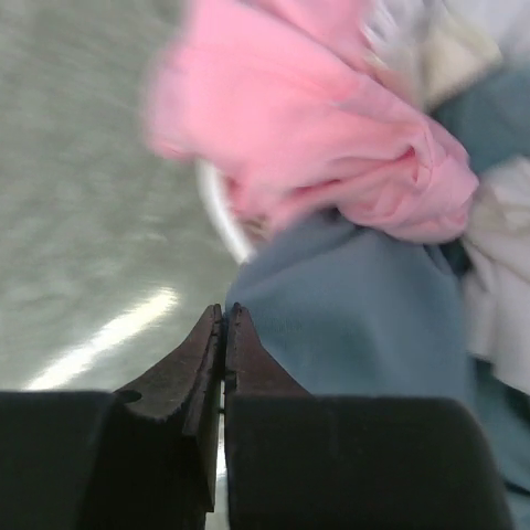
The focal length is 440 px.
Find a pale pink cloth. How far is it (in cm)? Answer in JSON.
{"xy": [264, 93], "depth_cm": 20.3}
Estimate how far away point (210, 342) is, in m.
0.108
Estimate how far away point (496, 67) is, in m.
0.192
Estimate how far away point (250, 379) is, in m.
0.085
